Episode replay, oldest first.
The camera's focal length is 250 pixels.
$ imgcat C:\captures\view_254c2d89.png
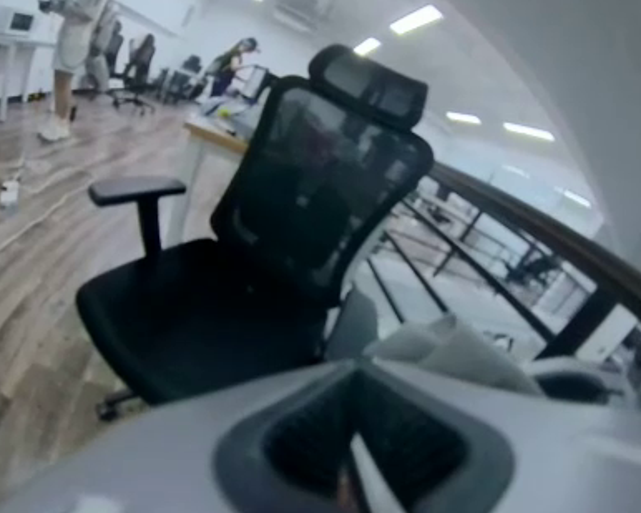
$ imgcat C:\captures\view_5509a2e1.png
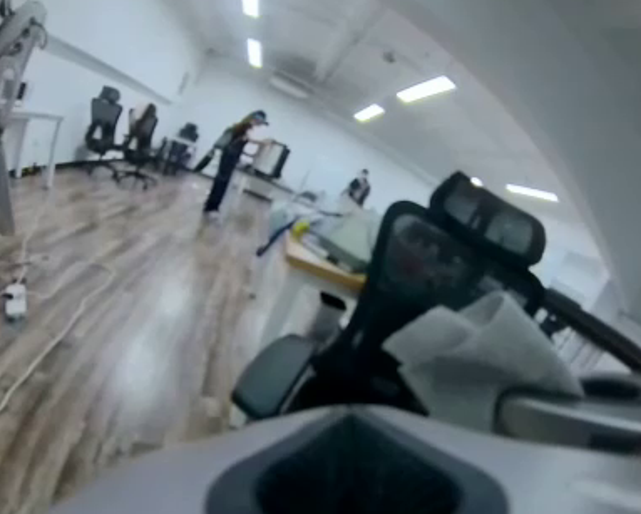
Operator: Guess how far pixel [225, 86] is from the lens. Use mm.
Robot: 5166
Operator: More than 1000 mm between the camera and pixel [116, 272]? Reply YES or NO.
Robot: YES
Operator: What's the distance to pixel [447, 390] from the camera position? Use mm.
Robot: 128
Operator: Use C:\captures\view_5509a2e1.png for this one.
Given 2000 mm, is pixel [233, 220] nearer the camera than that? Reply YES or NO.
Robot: NO
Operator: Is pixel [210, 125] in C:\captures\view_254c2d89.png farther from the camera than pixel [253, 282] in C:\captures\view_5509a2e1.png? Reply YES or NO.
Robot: NO
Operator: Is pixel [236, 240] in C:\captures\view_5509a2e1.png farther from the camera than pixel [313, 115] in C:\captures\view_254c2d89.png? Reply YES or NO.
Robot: YES
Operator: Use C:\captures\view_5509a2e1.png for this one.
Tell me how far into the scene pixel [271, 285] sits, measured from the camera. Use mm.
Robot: 2180
